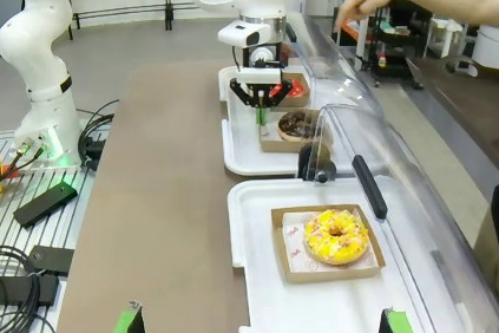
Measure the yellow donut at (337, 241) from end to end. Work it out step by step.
Real span: about 9.3 cm
Opposite edges: (304, 237), (368, 237)
Span in the image = 368 - 304 = 64 px
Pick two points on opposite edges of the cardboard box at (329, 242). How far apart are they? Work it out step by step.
Real span: about 15.0 cm
Opposite edges: (275, 247), (376, 238)
Span in the image = sqrt((376 - 275)^2 + (247 - 238)^2) = 101 px
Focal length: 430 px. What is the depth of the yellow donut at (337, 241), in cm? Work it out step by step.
Depth = focal length * real span / span in the image = 430 * 9.3 / 64 = 62.5 cm
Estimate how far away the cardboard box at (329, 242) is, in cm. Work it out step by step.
Depth = focal length * real span / span in the image = 430 * 15.0 / 101 = 63.9 cm
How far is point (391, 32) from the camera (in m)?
2.978
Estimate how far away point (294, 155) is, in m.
0.793
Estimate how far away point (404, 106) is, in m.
2.798
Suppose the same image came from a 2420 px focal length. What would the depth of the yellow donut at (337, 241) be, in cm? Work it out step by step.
Depth = focal length * real span / span in the image = 2420 * 9.3 / 64 = 351.7 cm
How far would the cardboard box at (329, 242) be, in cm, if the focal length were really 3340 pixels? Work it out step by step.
Depth = focal length * real span / span in the image = 3340 * 15.0 / 101 = 496.0 cm
